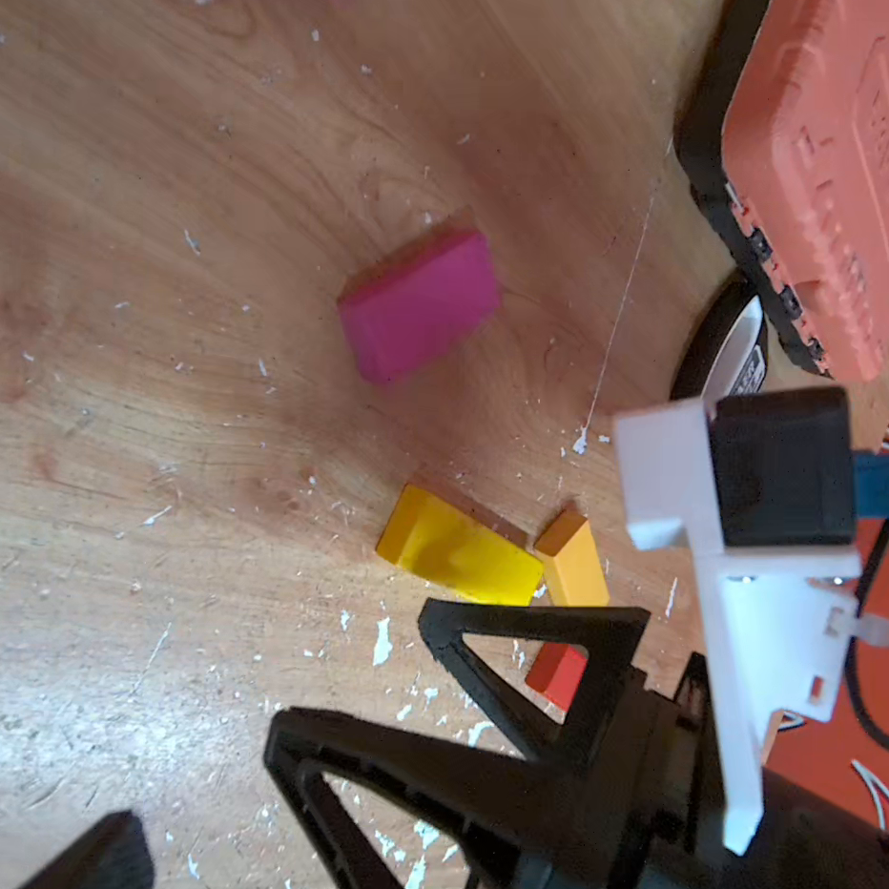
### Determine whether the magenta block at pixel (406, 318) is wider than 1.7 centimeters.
yep

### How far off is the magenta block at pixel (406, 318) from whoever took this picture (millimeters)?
around 221 millimeters

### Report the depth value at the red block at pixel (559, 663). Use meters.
around 0.341 meters

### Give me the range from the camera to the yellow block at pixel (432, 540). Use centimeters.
around 25.8 centimeters

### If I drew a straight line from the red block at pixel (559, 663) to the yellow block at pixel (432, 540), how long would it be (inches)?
around 4.9 inches

